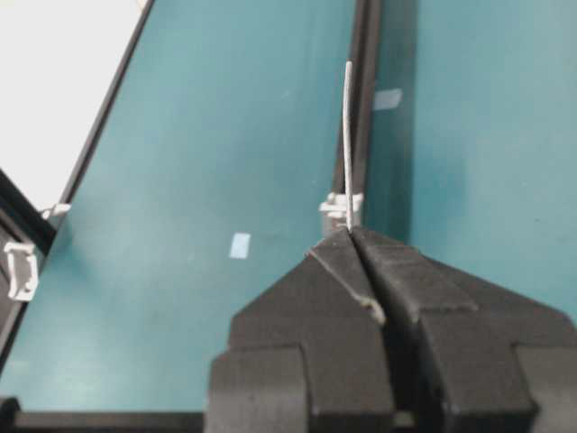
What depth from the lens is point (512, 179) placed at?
1.211 feet

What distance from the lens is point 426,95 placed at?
0.420m

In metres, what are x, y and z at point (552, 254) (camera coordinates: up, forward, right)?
(-0.017, 0.336, 0.153)

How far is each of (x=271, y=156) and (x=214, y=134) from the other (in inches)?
1.99

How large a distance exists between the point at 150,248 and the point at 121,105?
0.141 meters

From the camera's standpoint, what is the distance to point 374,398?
2.74 inches

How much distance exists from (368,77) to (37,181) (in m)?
0.266

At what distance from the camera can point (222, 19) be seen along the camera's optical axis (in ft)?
1.646

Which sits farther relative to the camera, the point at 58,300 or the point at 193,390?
the point at 58,300

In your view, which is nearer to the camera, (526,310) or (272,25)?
(526,310)

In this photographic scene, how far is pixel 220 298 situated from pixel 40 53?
13.38 inches

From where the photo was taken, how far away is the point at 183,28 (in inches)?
19.82

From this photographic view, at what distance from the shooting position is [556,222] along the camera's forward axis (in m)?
0.347

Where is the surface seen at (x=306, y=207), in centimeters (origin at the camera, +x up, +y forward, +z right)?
(1.1, 38.1, 1.4)

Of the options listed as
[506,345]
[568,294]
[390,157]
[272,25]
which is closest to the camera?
[506,345]

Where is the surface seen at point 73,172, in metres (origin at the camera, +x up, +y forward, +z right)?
(0.039, 0.436, -0.158)

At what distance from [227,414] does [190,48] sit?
45.7 cm

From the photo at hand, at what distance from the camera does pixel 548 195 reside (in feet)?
1.177

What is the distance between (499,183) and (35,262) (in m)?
0.304

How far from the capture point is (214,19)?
19.82 inches

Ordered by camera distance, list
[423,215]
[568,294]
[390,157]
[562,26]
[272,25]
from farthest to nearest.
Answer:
[272,25] → [562,26] → [390,157] → [423,215] → [568,294]

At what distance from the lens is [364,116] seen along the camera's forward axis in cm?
37.0
